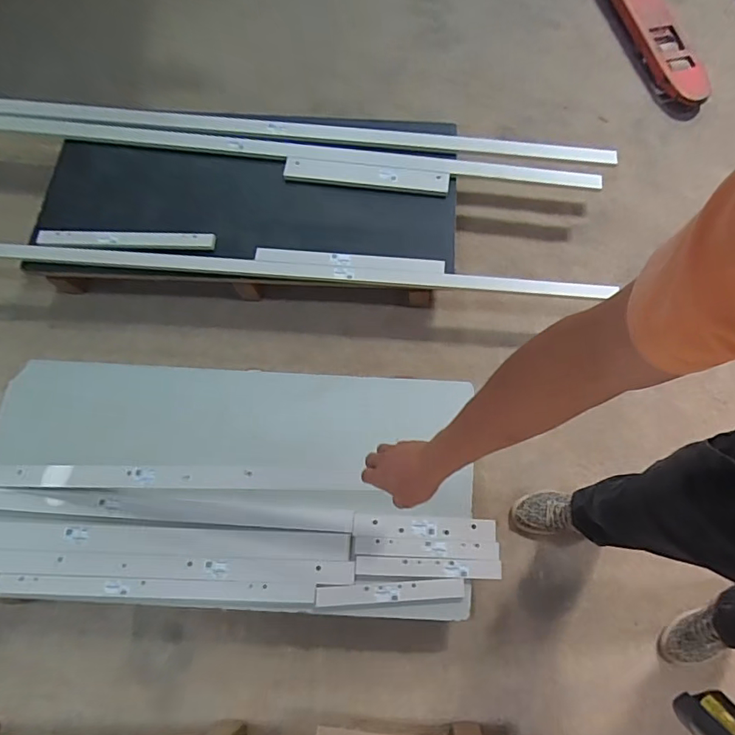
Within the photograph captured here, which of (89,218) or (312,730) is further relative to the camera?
(89,218)

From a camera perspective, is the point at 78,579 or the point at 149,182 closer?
the point at 78,579

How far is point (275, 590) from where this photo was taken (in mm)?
1149

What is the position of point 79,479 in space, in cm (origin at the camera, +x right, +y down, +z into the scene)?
(-67.3, 26.7, 125.1)

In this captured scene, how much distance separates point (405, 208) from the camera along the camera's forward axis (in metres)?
1.443

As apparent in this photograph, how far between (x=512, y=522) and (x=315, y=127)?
4.285 feet

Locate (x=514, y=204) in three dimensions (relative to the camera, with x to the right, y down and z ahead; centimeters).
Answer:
(49.9, -54.6, 158.3)

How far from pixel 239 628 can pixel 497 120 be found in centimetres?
178.7

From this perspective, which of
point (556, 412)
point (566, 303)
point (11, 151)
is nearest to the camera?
point (556, 412)

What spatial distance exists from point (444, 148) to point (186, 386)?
1029 mm

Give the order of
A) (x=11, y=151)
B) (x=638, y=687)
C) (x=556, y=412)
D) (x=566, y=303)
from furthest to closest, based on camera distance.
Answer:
(x=11, y=151) > (x=566, y=303) > (x=638, y=687) > (x=556, y=412)

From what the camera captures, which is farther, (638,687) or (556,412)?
(638,687)

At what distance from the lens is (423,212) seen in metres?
1.437

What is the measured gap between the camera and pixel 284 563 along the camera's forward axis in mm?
1164

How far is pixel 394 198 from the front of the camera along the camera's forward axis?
1452 mm

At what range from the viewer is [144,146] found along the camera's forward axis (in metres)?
1.608

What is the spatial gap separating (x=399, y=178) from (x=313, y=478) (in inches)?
37.00

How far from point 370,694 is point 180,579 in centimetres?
53.2

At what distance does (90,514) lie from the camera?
4.102 feet

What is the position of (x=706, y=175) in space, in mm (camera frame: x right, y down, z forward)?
(1156, -656, 1529)

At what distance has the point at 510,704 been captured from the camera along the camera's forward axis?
1.143 meters

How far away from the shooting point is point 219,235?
58.16 inches

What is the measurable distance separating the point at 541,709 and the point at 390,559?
20.67 inches
